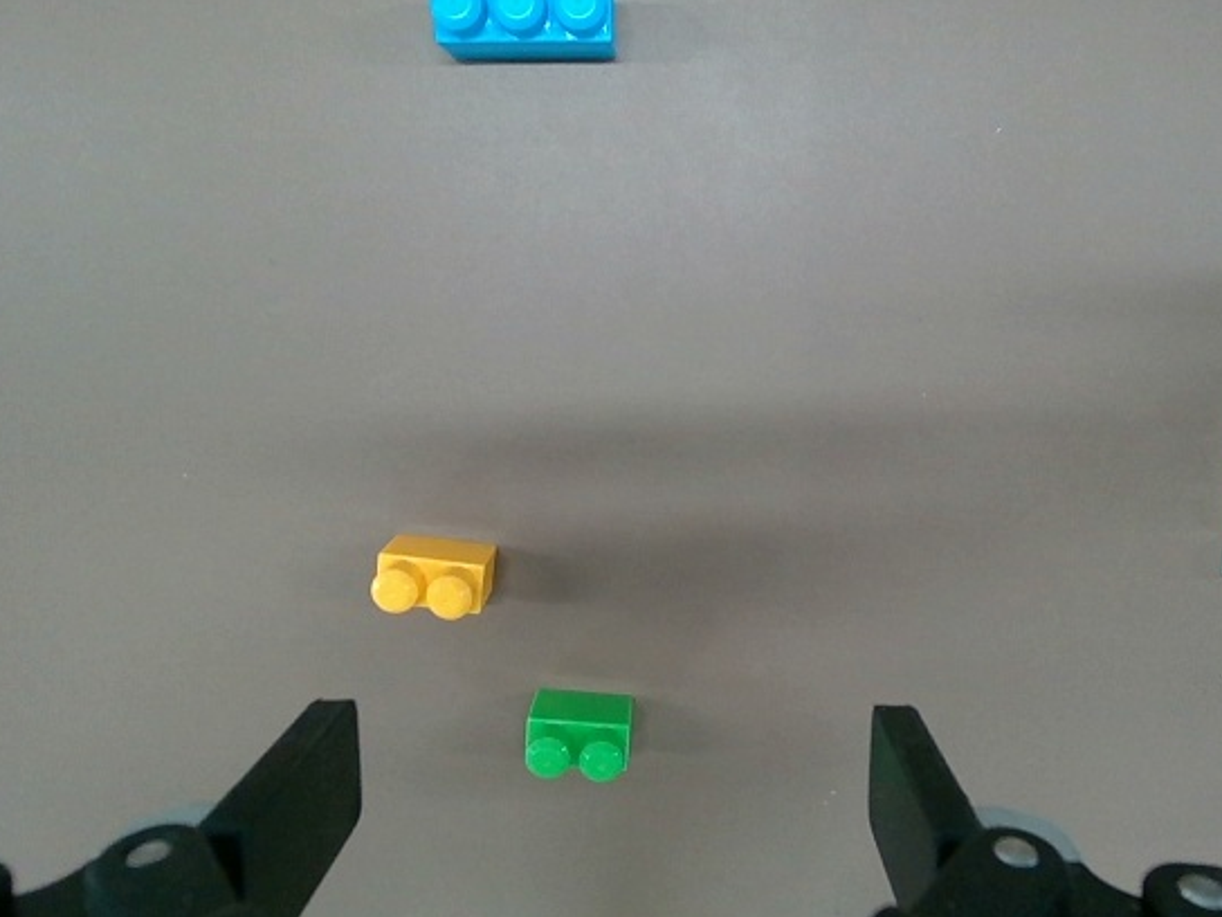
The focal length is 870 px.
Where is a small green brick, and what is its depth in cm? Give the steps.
Pixel: (580, 729)
Opposite edges: (526, 732), (629, 740)
Span in pixels = √((629 − 526)² + (740 − 732)²) = 103 px
True span ≈ 6.2 cm
Depth = focal length × true span ÷ span in pixels = 870 × 6.2 ÷ 103 = 52.4 cm
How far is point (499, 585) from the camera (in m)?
0.546
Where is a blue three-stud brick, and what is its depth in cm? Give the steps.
Pixel: (520, 16)
Opposite edges: (434, 17), (614, 17)
Span in pixels = 614 − 434 = 180 px
True span ≈ 9.2 cm
Depth = focal length × true span ÷ span in pixels = 870 × 9.2 ÷ 180 = 44.5 cm
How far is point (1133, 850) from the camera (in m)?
0.586
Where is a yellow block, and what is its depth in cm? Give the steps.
Pixel: (439, 576)
Opposite edges: (378, 570), (489, 584)
Span in pixels = √((489 − 378)² + (584 − 570)²) = 112 px
True span ≈ 6.3 cm
Depth = focal length × true span ÷ span in pixels = 870 × 6.3 ÷ 112 = 48.9 cm
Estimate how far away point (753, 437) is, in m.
0.533
